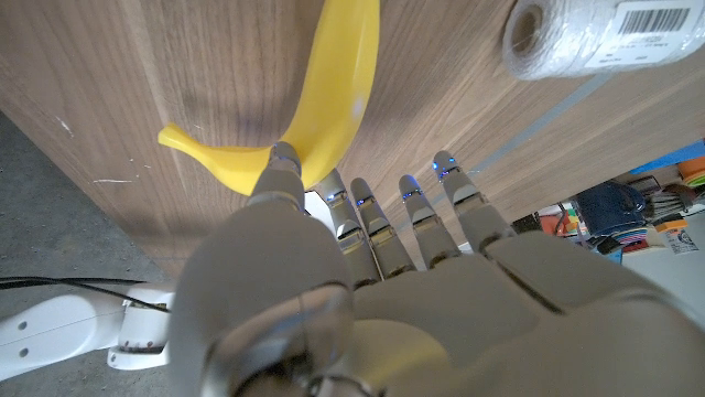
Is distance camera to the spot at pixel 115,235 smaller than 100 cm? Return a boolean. True
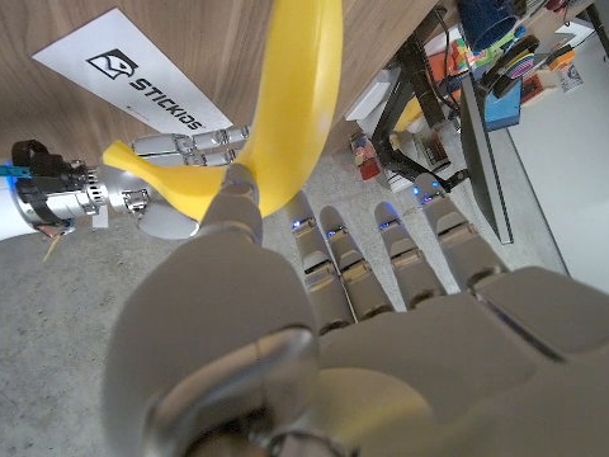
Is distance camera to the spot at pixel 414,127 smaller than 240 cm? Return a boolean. True
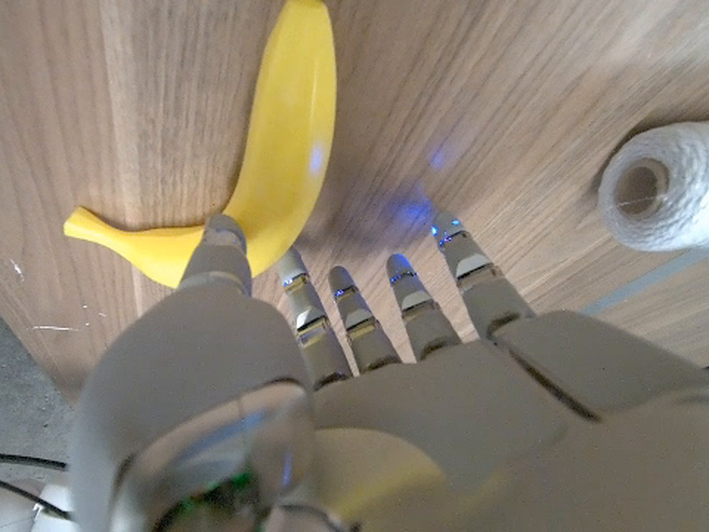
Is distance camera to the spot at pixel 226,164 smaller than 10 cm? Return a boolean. False
